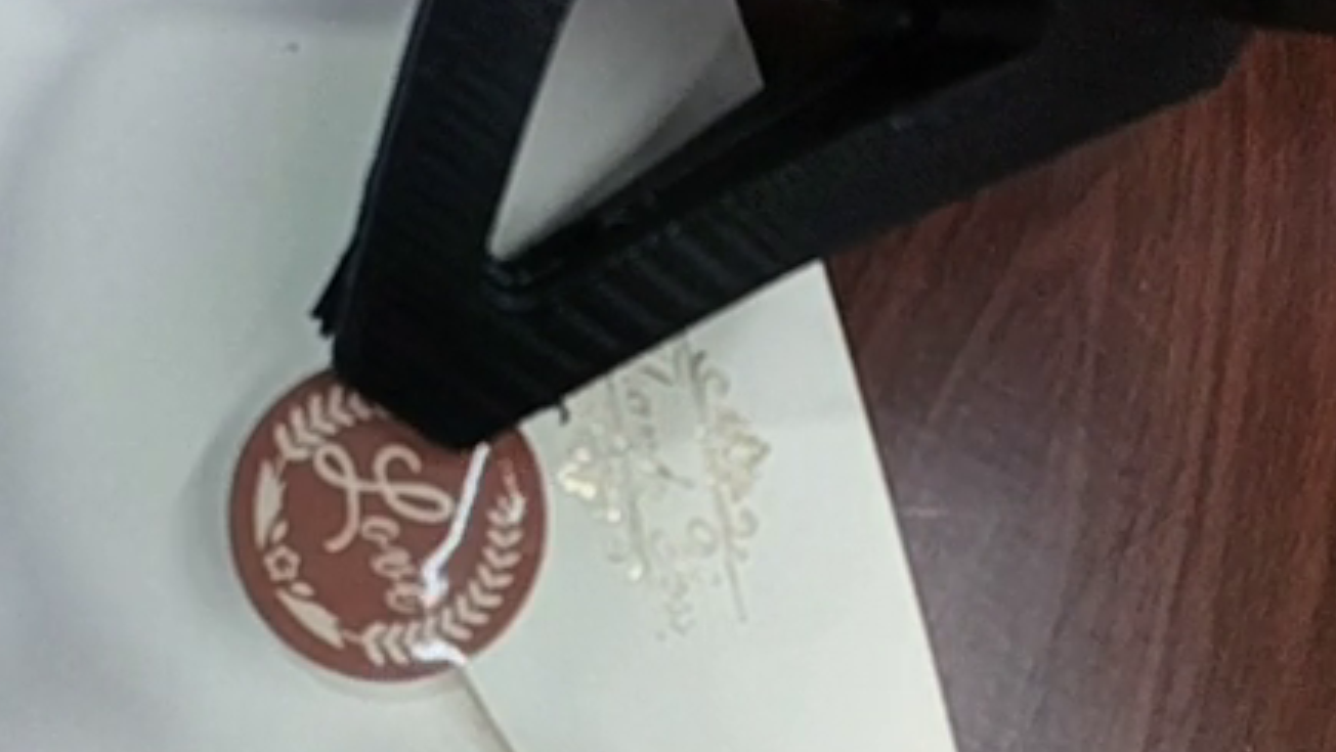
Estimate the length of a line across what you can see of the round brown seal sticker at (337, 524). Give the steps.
Physical size ≈ 3.2 cm
Opposite edges: (232, 491), (531, 586)
Size in pixels = √((531 − 232)² + (586 − 491)²) = 314 px
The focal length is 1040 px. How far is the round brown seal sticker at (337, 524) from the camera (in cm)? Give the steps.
Depth = focal length × physical size ÷ size in pixels = 1040 × 3.2 ÷ 314 = 10.6 cm
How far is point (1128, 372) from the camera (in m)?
0.13
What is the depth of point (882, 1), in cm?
9.2
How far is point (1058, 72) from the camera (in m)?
0.07
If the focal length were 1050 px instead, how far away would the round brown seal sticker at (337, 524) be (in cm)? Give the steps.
Depth = focal length × physical size ÷ size in pixels = 1050 × 3.2 ÷ 314 = 10.7 cm
